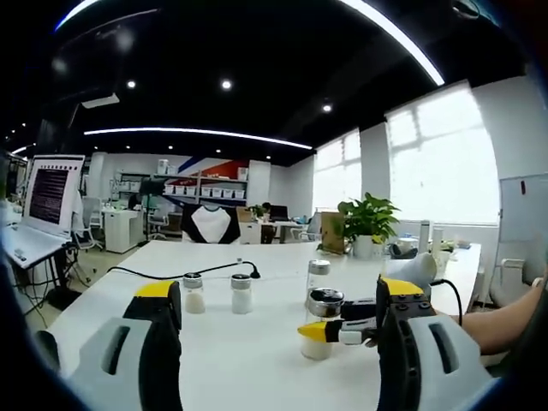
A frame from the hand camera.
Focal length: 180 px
(1) Estimate the camera's range to the upright seasoning bottle seen at <316, 348>. Answer in a sentence.
Solution: Along the camera's viewing axis, the upright seasoning bottle seen at <316, 348> is 0.2 meters out.
(2) is the point at <260, 143> more distant from the lens than the point at <432, 198>
Solution: Yes.
(3) From where the camera is, is the point at <412, 203> the more distant one compared to the point at <131, 188>?
Solution: No.
